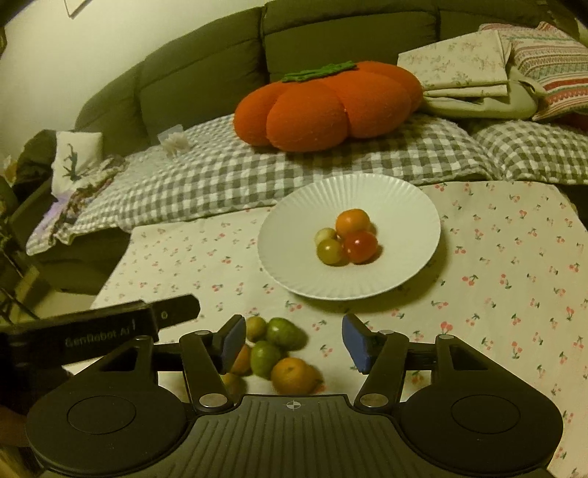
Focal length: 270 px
1 centimeter wide hole, one of the loose fruits pass or not
Reply YES or NO.
=> NO.
how far away is the loose fruits from the camera in this shot
Give it in cm. Reply in plain English.
=> The loose fruits are at a depth of 24.4 centimeters.
What's the real length of one of the loose fruits, longest dimension (cm)? Reply in plain English.
=> The overall length of one of the loose fruits works out to 4.2 centimeters.
